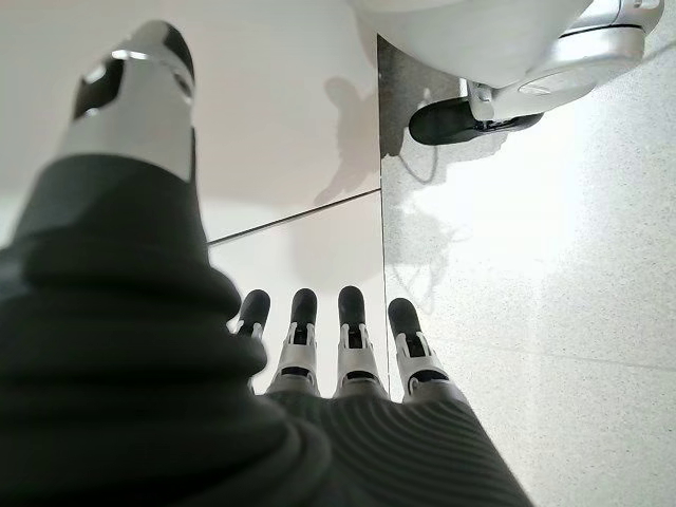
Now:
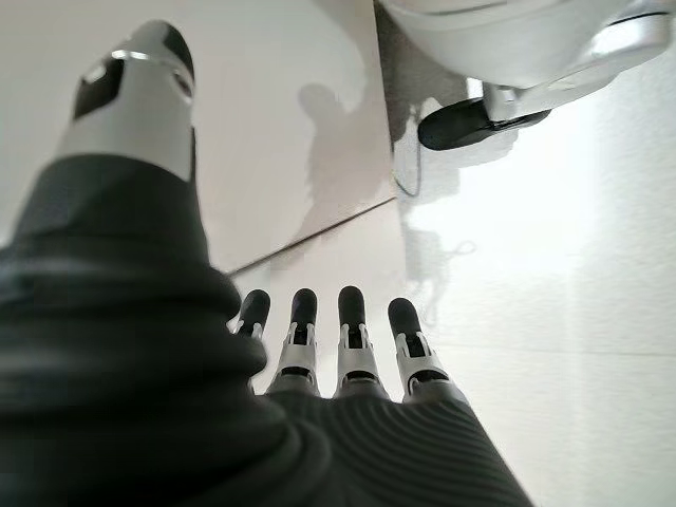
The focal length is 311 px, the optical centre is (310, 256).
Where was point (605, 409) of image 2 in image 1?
[556, 408]
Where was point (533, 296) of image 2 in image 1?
[502, 296]
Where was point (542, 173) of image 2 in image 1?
[525, 177]
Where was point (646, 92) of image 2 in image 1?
[637, 106]
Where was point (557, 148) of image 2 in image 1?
[542, 154]
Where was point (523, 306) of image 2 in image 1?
[491, 305]
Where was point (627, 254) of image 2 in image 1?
[596, 264]
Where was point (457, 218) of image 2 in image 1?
[439, 213]
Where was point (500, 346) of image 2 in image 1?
[465, 341]
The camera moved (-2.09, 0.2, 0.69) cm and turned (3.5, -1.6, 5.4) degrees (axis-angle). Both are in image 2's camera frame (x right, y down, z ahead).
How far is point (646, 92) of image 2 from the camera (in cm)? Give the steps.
In image 1: (637, 106)
Lens distortion: too large to triangulate
Estimated depth ≈ 42.6 cm
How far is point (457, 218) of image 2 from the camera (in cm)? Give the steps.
In image 1: (439, 213)
Lens distortion: small
Without the rotation = (439, 213) rotated by (-3.5, 1.6, -5.4) degrees = (444, 219)
Disparity in x = 444 − 457 = -13 px
Pixels from centre = 444 − 310 = 134 px
Depth = (focal length × move right − pixels from centre × move ahead) ÷ disparity = (311 × (-2.09) − 134 × 0.69) ÷ (-13) = (-649.99 − 92.46) ÷ (-13) = -742.45 ÷ (-13) = 57.1 cm
